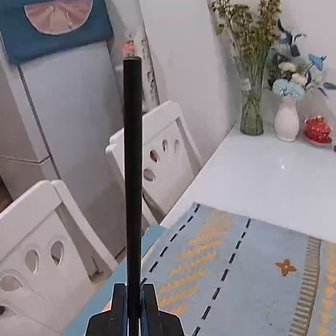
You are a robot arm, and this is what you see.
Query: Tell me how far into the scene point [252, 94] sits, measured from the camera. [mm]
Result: About 907 millimetres from the camera.
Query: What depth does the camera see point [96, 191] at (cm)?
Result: Approximately 122.1 centimetres.
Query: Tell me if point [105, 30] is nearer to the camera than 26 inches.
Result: No
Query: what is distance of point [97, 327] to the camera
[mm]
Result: About 78 millimetres.
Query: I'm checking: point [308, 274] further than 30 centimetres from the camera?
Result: Yes
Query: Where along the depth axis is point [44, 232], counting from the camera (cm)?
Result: Approximately 46.6 centimetres.
